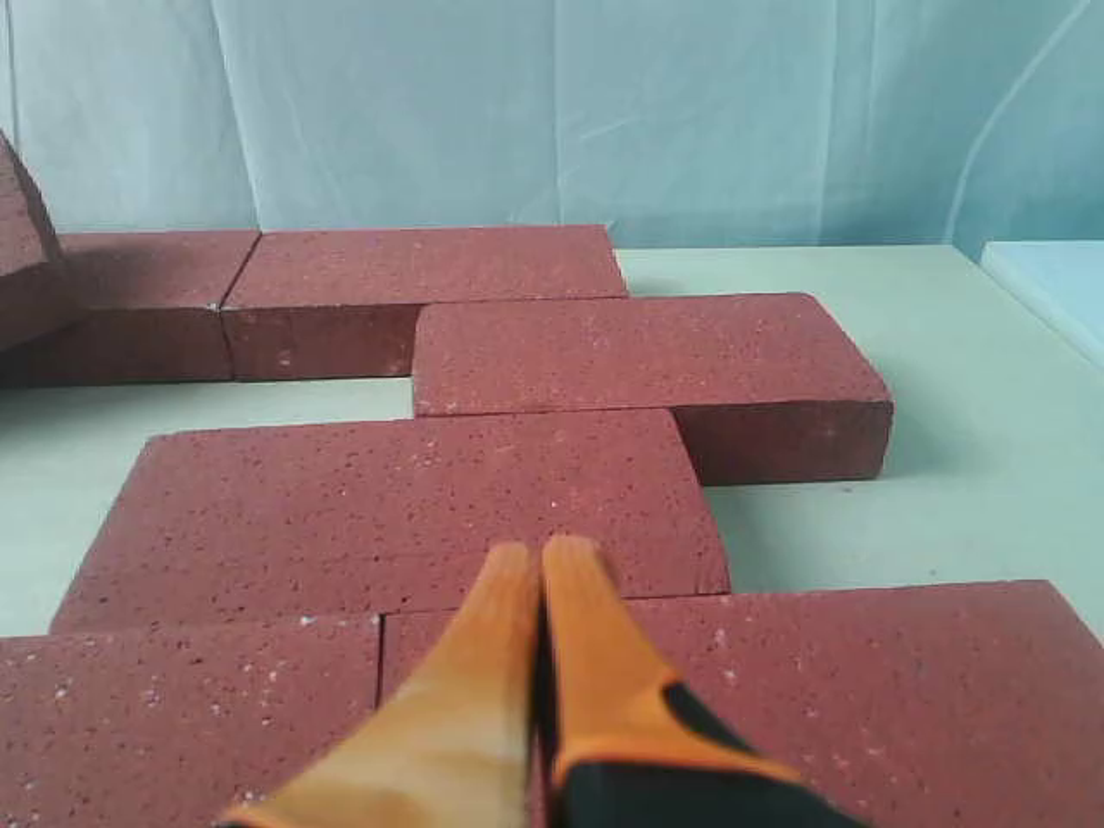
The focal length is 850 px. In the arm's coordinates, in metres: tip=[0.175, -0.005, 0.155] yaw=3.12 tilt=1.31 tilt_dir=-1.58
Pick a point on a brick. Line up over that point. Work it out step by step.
Brick: pixel (416, 508)
Where the gripper would land: below the image
Offset right in the image ≈ -0.054 m
Offset up in the image ≈ 0.166 m
Image right, in the arm's axes = (cos(yaw), sin(yaw)) = (cos(3.12), sin(3.12)) = (-1.000, 0.022)
Image up, in the arm's axes = (-sin(yaw), cos(yaw)) = (-0.022, -1.000)
Move = offset right * image right + offset up * image up = -0.054 * (-1.000, 0.022) + 0.166 * (-0.022, -1.000) = (0.050, -0.167) m
Goal = tip + move = (0.175, -0.005) + (0.050, -0.167) = (0.225, -0.172) m
Distance to move = sqrt(0.050^2 + (-0.167)^2) = 0.174 m
Lined up to begin with (within 0.02 m)? 0.174 >= 0.02, so no
